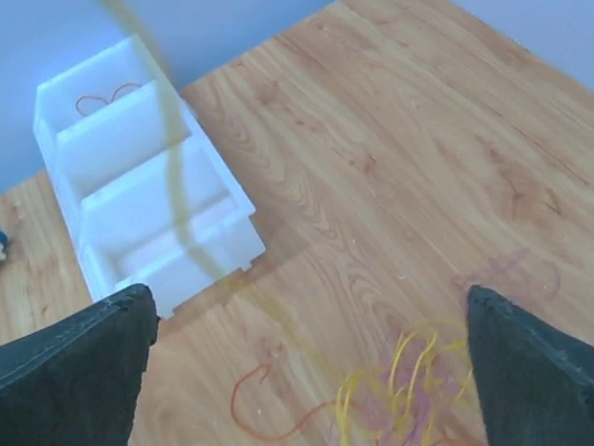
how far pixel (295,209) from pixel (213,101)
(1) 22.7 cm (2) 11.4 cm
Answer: (1) 22.7 cm
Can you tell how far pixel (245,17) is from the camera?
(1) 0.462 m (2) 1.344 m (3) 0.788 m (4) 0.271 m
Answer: (3) 0.788 m
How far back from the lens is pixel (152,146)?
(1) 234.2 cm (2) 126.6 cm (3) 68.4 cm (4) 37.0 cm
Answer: (3) 68.4 cm
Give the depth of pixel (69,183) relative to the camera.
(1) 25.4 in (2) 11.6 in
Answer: (1) 25.4 in
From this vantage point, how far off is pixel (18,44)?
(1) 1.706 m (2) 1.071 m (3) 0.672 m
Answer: (3) 0.672 m
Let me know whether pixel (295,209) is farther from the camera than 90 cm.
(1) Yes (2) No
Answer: (2) No
